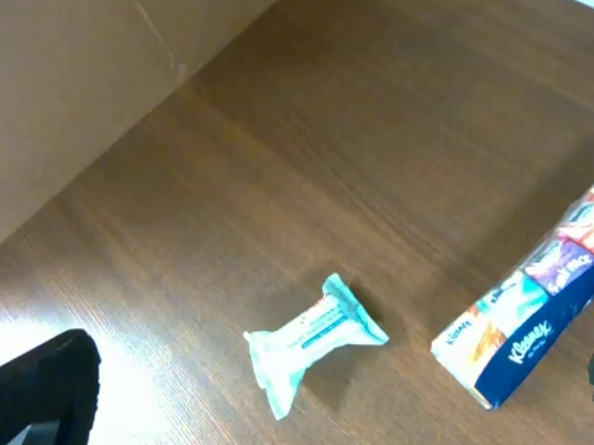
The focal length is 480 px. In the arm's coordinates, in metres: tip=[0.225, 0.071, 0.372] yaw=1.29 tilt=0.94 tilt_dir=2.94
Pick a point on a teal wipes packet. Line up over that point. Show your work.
Teal wipes packet: at (334, 324)
Spot straight below the gripper: (403, 414)
Error right in the image ≈ -0.061 m
Error up in the image ≈ 0.074 m
Image right, in the arm's axes = (cos(yaw), sin(yaw)) = (cos(1.29), sin(1.29)) = (0.277, 0.961)
Image up, in the arm's axes = (-sin(yaw), cos(yaw)) = (-0.961, 0.277)
Move = error right × image right + error up × image up = -0.061 × (0.277, 0.961) + 0.074 × (-0.961, 0.277) = (-0.088, -0.038) m
Goal = tip + move = (0.225, 0.071) + (-0.088, -0.038) = (0.137, 0.033) m
Length of the move = √((-0.088)² + (-0.038)²) = 0.096 m
Lined up to begin with (within 0.02 m)? 0.096 ≥ 0.02, so no
